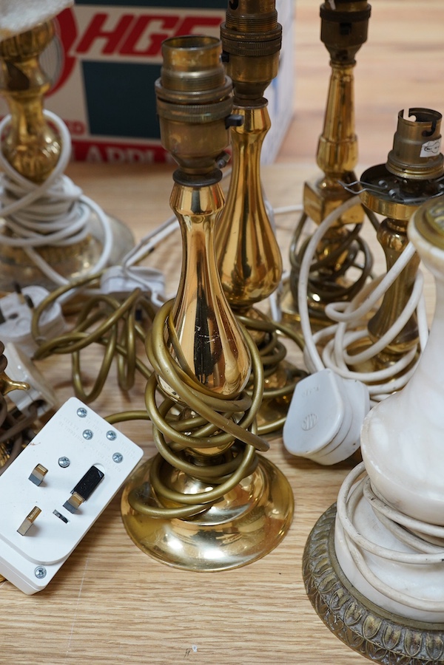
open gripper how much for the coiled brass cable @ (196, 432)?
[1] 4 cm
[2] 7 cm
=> 2
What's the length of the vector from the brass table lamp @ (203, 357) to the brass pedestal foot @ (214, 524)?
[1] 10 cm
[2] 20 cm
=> 1
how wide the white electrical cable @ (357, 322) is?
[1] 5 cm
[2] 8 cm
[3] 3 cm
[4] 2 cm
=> 2
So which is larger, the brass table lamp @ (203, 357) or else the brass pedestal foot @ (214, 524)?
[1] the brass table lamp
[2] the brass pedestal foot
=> 1
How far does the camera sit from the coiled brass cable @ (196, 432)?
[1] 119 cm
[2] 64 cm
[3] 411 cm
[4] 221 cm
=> 2
